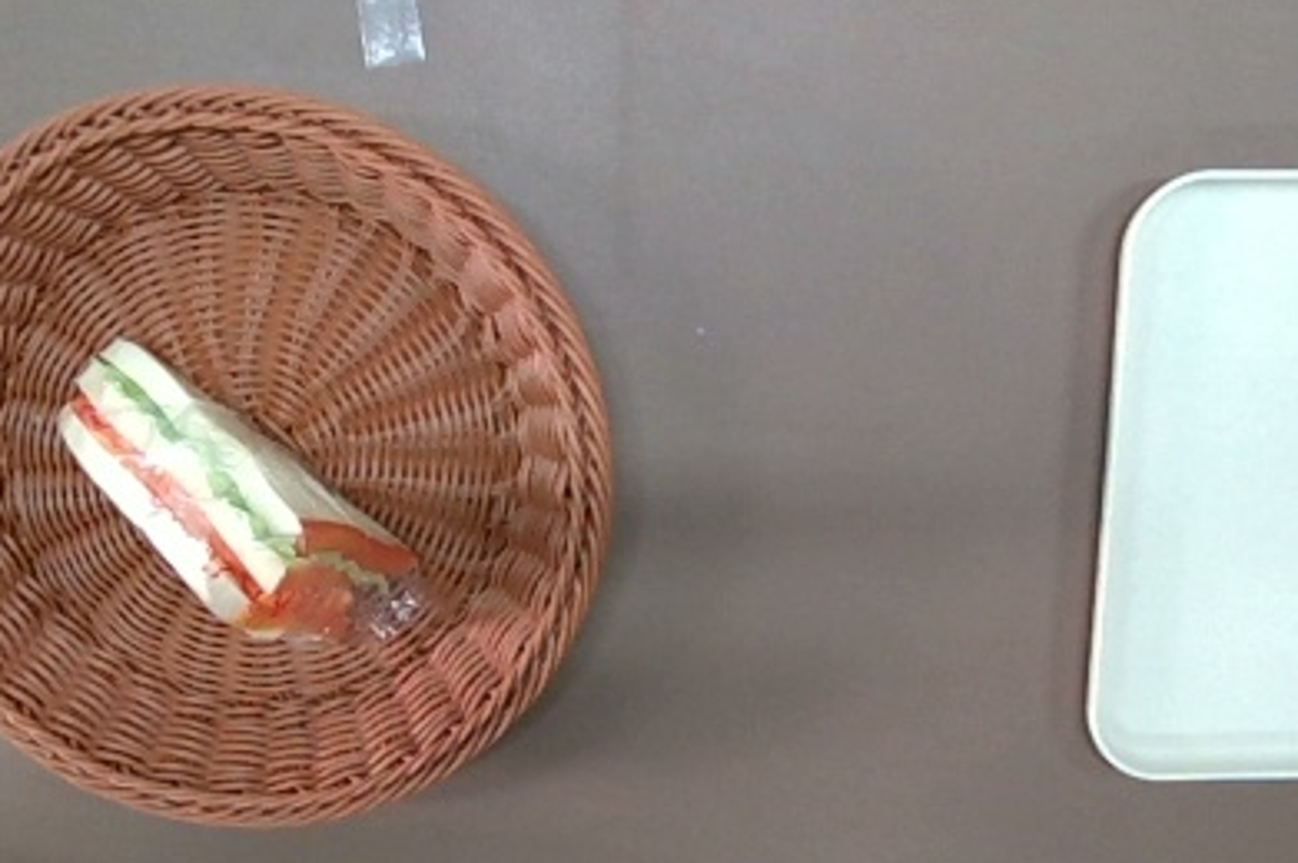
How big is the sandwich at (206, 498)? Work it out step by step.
Real size ≈ 15.9 cm
Opposite edges: (77, 397), (385, 639)
Size in the image = √((385 - 77)² + (639 - 397)²) = 392 px
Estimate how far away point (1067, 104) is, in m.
0.52
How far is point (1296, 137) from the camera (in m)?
0.53
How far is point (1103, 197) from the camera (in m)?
0.53
